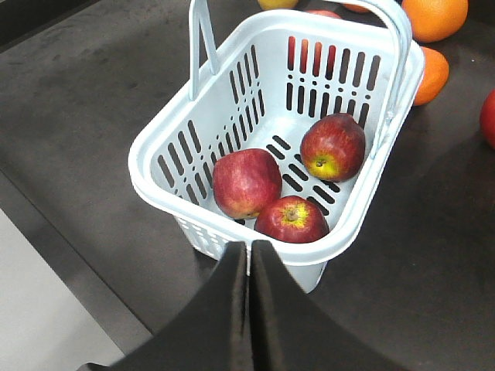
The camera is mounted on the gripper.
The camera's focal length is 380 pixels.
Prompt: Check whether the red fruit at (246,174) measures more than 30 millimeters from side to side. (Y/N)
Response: Y.

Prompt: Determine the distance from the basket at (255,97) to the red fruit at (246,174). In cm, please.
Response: Around 12.1 centimeters.

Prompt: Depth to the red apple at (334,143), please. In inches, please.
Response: Looks like 16.2 inches.

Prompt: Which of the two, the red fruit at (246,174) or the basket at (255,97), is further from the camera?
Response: Looks like the basket.

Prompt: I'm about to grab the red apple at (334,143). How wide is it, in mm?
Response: Probably around 70 millimeters.

